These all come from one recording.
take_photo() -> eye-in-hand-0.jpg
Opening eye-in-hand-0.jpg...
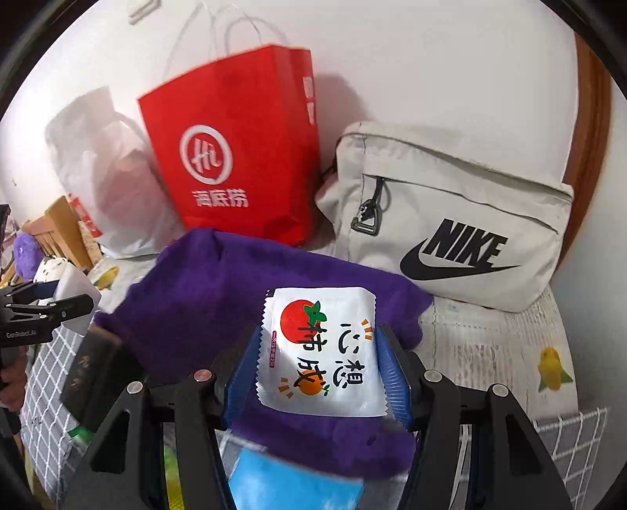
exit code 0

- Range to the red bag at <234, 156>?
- The photo places the red bag at <234, 156> at a depth of 252 millimeters.
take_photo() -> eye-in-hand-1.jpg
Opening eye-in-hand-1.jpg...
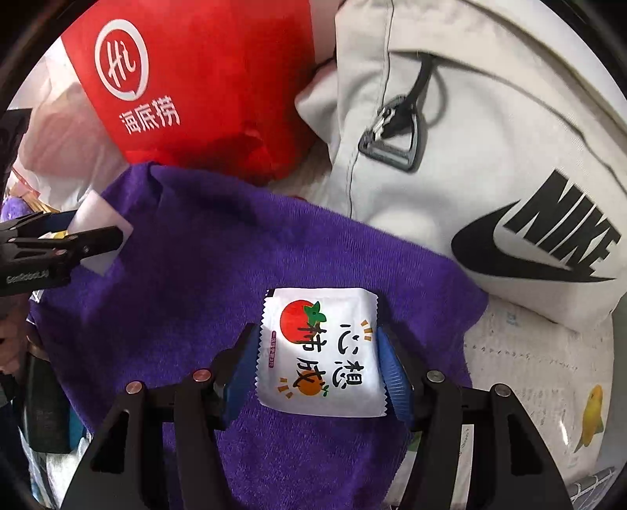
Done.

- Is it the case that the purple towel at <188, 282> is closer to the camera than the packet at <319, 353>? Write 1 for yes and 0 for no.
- 0
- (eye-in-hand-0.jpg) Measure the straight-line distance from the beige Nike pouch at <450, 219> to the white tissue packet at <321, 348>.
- The straight-line distance between the beige Nike pouch at <450, 219> and the white tissue packet at <321, 348> is 192 millimeters.
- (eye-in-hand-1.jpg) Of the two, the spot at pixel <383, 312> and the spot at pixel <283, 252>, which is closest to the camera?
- Of the spot at pixel <283, 252> and the spot at pixel <383, 312>, the one nearer the lens is the spot at pixel <383, 312>.
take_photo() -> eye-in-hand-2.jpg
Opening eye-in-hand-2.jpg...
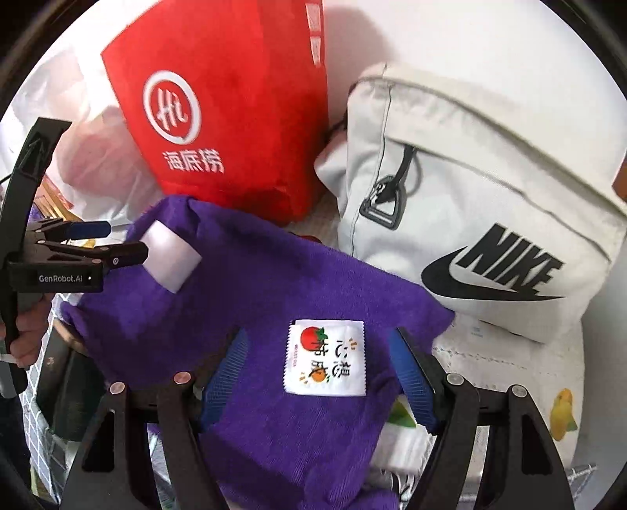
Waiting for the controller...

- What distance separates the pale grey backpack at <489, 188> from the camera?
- The estimated depth of the pale grey backpack at <489, 188> from the camera is 127 millimeters.
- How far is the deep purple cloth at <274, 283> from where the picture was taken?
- The camera depth at the deep purple cloth at <274, 283> is 225 millimeters.
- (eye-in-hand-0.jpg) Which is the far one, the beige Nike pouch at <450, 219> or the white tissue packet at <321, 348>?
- Comparing the white tissue packet at <321, 348> and the beige Nike pouch at <450, 219>, the more distant object is the beige Nike pouch.
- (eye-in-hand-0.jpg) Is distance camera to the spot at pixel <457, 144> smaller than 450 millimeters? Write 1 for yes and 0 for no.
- 1
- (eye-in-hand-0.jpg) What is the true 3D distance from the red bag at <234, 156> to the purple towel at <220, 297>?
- Straight-line distance, the red bag at <234, 156> to the purple towel at <220, 297>: 177 millimeters.
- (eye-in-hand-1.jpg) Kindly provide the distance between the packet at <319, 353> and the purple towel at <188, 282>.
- As the crow flies, the packet at <319, 353> to the purple towel at <188, 282> is 112 millimeters.
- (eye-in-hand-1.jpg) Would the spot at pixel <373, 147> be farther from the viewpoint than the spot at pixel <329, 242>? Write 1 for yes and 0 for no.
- 0
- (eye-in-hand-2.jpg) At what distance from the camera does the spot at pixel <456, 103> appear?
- The camera sees the spot at pixel <456, 103> at a depth of 115 millimeters.
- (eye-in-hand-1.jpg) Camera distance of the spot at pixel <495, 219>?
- The estimated depth of the spot at pixel <495, 219> from the camera is 93 millimeters.
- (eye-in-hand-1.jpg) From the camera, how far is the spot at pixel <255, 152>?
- Looking through the camera, the spot at pixel <255, 152> is about 160 millimeters away.
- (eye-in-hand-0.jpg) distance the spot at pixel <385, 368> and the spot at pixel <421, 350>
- From the spot at pixel <385, 368> to the spot at pixel <421, 350> it is 156 millimeters.
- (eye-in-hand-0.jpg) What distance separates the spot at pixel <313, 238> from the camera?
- From the lens, the spot at pixel <313, 238> is about 358 millimeters away.
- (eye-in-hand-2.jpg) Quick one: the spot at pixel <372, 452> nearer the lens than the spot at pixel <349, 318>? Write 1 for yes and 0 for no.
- 1
